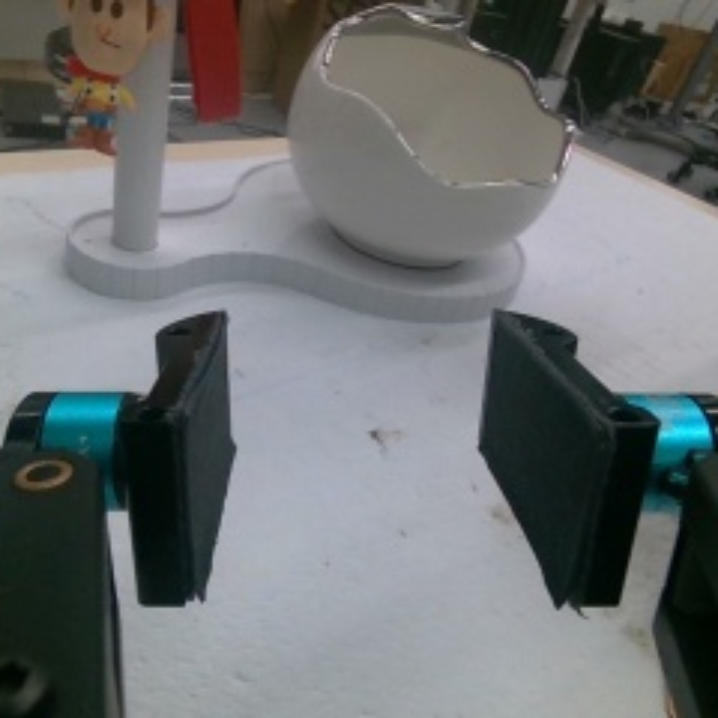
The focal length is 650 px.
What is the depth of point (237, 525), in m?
0.20
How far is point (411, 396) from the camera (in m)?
0.26
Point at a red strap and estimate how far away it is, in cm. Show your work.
Position in the image: (216, 106)
Edge pixels: (188, 62), (236, 59)
Apparent size = √((236 − 188)² + (62 − 59)²) = 48 px
Real size ≈ 1.9 cm
Depth = focal length × real size ÷ apparent size = 650 × 1.9 ÷ 48 = 25.7 cm
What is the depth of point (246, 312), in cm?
28.8
